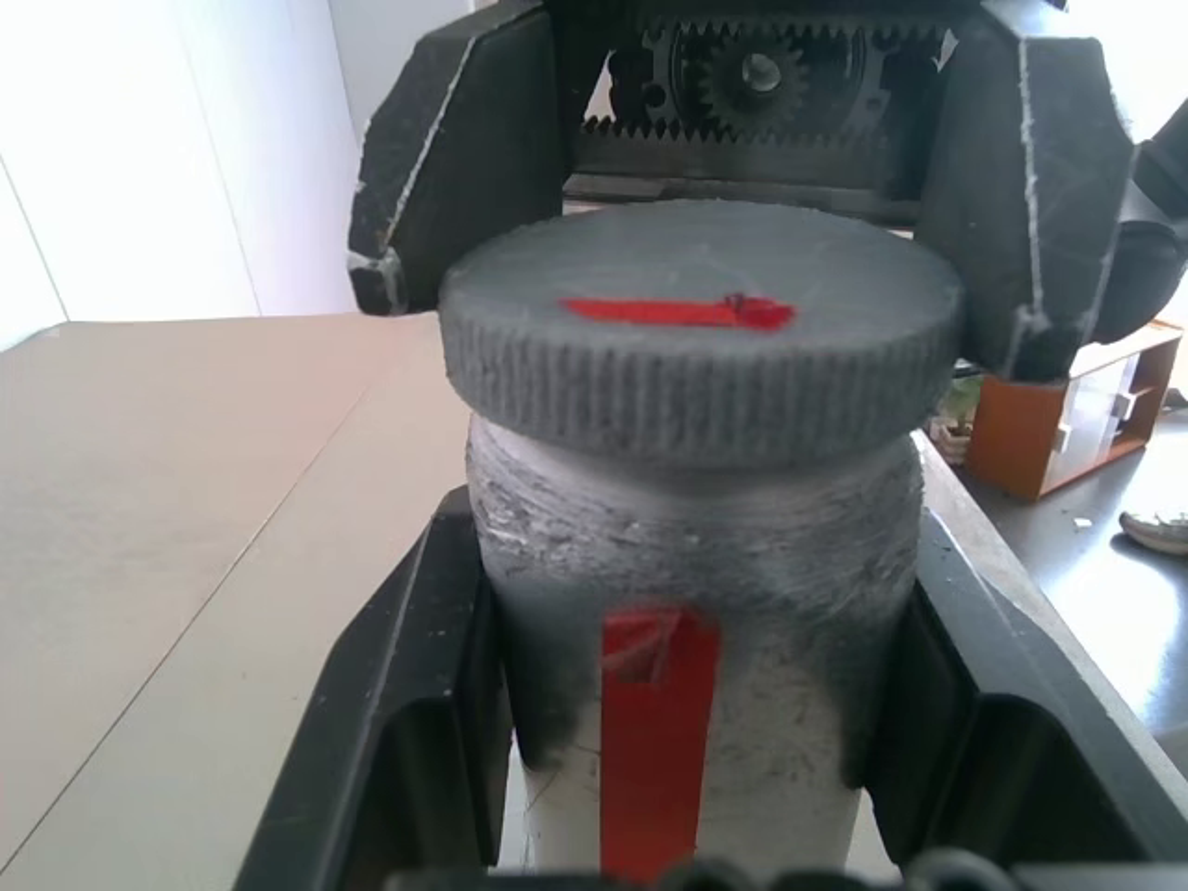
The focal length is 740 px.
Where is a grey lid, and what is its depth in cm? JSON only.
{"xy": [802, 407], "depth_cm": 5.2}
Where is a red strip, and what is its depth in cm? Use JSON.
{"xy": [658, 650], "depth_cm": 6.0}
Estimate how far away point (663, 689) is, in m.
0.061
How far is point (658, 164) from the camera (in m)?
0.112
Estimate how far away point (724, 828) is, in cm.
7.2
